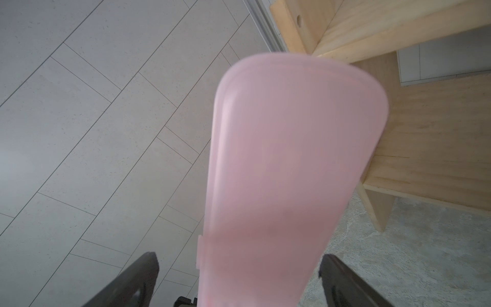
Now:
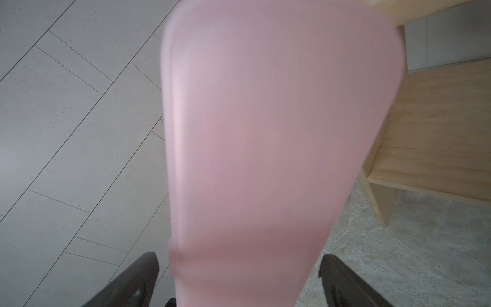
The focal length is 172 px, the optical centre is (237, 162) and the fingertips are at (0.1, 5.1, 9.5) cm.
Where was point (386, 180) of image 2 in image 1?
[380, 187]
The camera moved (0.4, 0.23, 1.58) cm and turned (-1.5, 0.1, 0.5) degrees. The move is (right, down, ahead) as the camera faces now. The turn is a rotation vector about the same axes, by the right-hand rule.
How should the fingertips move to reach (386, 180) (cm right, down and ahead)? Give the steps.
In image 1: (380, 187)
Lens distortion: small
Corrected for the turn = (380, 187) rotated by (1.5, -0.1, -0.5) degrees = (379, 181)
Shift in x = 379 - 386 = -7 px, too small to triangulate
Depth by eye: about 25.2 cm
Right of the camera: about 21.8 cm
Down from the camera: about 2.4 cm
Offset = (right, down, depth) - fingertips = (21.8, 2.4, 25.2) - (0.1, 5.1, 9.5) = (21.7, -2.7, 15.7) cm
Between the fingers? no
